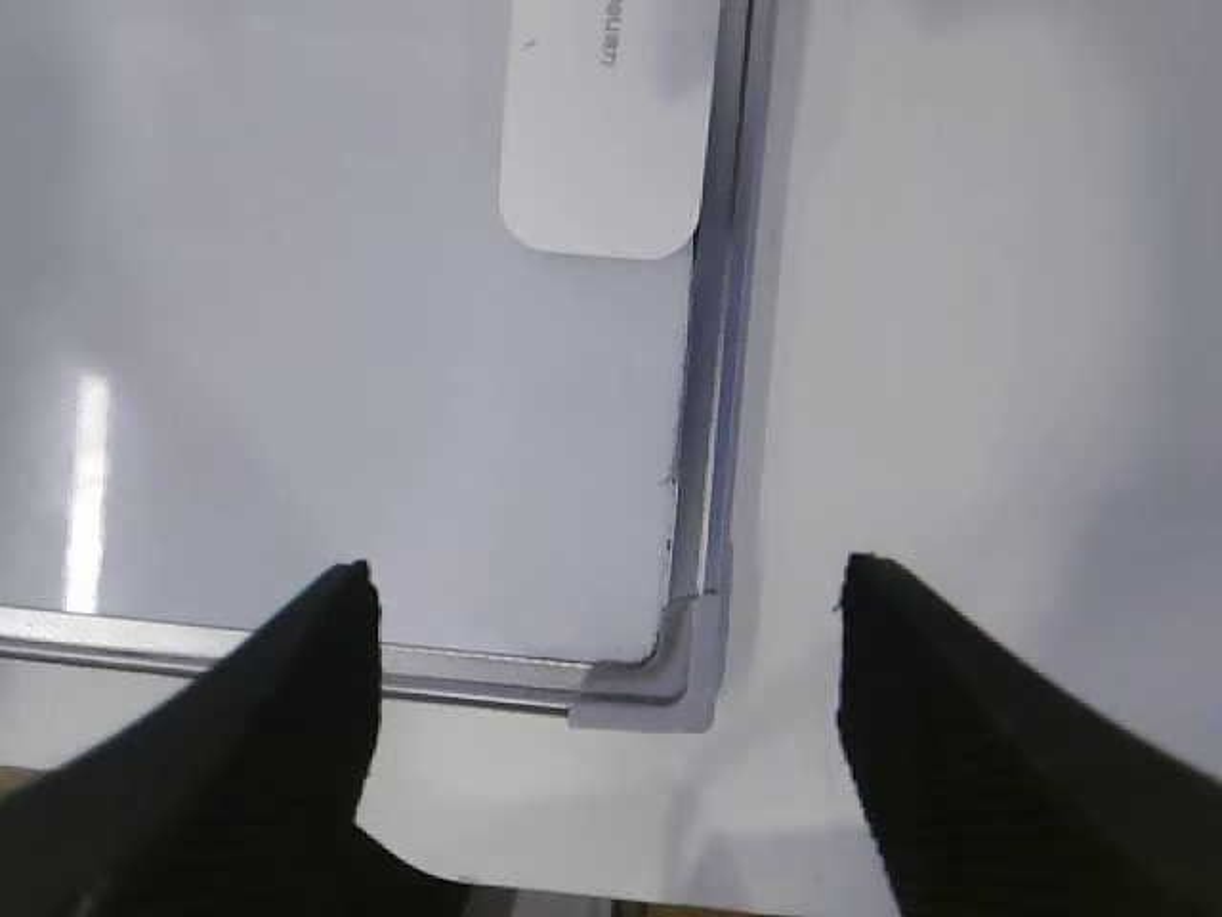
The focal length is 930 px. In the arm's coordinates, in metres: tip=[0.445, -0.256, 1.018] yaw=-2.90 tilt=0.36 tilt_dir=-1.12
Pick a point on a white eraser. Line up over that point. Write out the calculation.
White eraser: pixel (608, 85)
Where the gripper would land: (640, 457)
Offset right in the image ≈ -0.009 m
Offset up in the image ≈ 0.114 m
Image right, in the arm's axes = (cos(yaw), sin(yaw)) = (cos(-2.90), sin(-2.90)) = (-0.971, -0.239)
Image up, in the arm's axes = (-sin(yaw), cos(yaw)) = (0.239, -0.971)
Move = offset right * image right + offset up * image up = -0.009 * (-0.971, -0.239) + 0.114 * (0.239, -0.971) = (0.036, -0.109) m
Target = tip + move = (0.445, -0.256) + (0.036, -0.109) = (0.481, -0.365) m
Length of the move = sqrt(0.036^2 + (-0.109)^2) = 0.115 m
Lined up to begin with (within 0.02 m)? 0.115 >= 0.02, so no
